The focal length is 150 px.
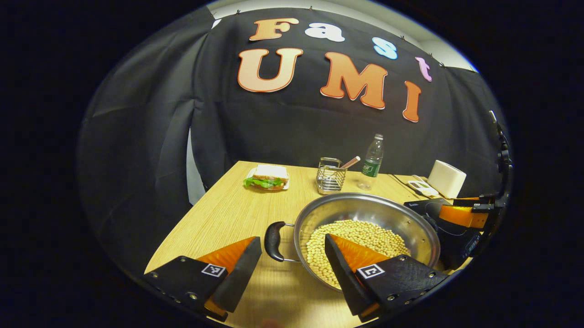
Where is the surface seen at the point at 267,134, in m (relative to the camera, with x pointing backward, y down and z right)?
(-0.704, -0.186, -0.121)

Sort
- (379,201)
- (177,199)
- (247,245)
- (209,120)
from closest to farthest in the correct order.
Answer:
(247,245) < (379,201) < (177,199) < (209,120)

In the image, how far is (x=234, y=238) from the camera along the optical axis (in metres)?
0.22

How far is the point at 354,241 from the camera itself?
0.23 m

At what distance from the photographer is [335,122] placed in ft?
2.19

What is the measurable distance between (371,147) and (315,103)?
0.36 m

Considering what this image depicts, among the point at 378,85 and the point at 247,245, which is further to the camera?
the point at 378,85

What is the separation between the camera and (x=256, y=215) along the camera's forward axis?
0.993 feet

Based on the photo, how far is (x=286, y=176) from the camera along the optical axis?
0.44 meters

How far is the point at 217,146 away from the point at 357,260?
79.9cm

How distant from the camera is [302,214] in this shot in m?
0.22

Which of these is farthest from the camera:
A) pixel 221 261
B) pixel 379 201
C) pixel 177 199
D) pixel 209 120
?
pixel 209 120

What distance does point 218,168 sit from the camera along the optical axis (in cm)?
74.6

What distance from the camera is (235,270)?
0.242 ft

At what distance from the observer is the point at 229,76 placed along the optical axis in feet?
1.82

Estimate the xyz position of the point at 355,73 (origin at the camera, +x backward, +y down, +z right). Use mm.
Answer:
(-544, -540, 324)

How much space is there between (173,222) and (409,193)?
3.694 feet

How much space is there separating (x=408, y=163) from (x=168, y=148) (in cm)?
135.1

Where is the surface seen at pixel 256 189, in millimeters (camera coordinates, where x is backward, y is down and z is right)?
(-417, 75, -103)

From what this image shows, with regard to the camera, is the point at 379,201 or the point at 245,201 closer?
the point at 379,201

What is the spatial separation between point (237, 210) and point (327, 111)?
0.62 meters

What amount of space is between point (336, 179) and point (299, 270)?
32.7 centimetres

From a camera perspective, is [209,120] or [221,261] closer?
[221,261]
